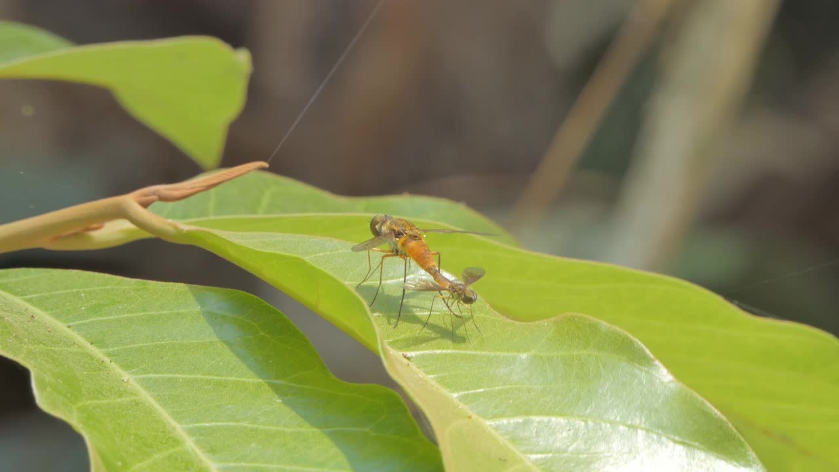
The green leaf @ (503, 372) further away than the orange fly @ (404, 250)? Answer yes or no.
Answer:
No.
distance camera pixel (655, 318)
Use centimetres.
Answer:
11.3
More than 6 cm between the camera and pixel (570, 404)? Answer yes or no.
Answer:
Yes.
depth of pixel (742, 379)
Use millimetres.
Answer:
115
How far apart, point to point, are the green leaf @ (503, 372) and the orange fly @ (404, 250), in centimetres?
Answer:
3.0
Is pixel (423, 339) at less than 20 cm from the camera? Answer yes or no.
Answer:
Yes.
